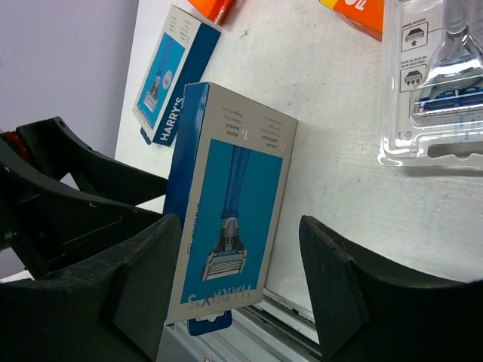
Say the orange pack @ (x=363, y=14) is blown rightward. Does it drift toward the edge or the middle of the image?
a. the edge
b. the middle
a.
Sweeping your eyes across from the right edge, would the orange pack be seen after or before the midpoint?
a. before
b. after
a.
